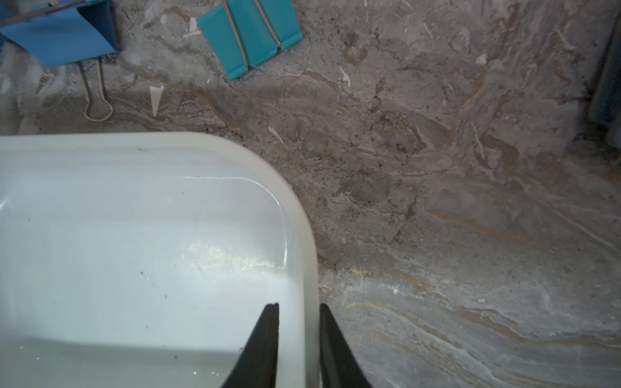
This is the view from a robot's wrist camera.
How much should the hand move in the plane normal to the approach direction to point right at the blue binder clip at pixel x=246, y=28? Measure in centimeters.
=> left 3 cm / up 11 cm
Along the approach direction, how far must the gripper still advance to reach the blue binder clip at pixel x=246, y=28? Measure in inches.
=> 3 in
